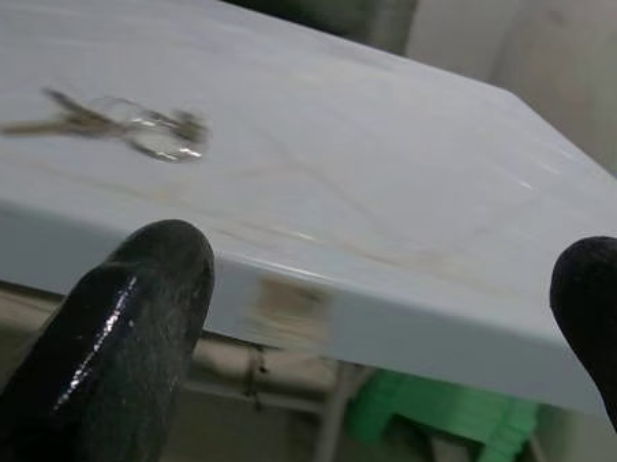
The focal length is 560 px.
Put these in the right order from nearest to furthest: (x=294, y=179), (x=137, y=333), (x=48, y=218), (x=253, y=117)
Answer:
(x=137, y=333), (x=48, y=218), (x=294, y=179), (x=253, y=117)

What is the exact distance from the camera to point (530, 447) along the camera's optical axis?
1.062m

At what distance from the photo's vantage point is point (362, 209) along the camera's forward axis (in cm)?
32.3

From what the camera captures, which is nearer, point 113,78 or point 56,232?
point 56,232

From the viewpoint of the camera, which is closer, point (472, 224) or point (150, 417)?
point (150, 417)

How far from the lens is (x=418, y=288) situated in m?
0.259

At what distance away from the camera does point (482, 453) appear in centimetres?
104.2

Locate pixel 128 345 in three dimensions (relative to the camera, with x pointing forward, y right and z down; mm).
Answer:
(69, -21, 14)

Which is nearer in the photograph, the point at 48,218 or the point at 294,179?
the point at 48,218

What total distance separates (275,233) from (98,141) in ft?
0.372

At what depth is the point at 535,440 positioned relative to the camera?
3.498 ft

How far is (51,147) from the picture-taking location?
0.930ft

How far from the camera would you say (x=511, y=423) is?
0.988 m

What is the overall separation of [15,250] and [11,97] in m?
0.128

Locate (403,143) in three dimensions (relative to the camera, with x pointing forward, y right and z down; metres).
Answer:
(0.470, 0.082, -0.075)

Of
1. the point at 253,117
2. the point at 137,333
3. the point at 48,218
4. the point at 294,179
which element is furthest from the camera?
the point at 253,117

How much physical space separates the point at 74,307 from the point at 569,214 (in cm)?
42.5

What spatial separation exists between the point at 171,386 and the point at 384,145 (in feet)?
1.260

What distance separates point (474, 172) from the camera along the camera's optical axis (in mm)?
456

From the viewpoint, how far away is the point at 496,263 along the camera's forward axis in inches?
12.08

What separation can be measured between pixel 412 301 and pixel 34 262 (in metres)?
0.162

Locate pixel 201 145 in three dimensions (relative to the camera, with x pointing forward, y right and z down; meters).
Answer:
(0.337, -0.063, -0.052)

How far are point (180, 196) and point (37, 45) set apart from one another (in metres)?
0.233
